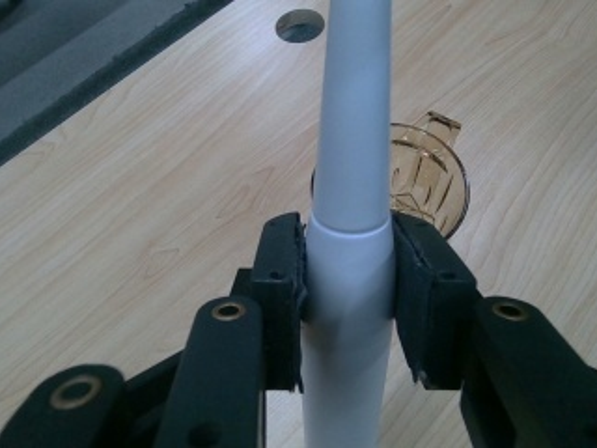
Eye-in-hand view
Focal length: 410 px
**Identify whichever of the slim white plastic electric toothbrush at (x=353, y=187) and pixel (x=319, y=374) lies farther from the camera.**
Pixel (x=319, y=374) sits farther back.

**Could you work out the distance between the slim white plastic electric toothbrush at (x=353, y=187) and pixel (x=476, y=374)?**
My estimate is 4.2 centimeters.

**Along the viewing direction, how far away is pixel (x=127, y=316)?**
It's roughly 29.0 centimeters from the lens.

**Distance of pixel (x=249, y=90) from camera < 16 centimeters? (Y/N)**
N

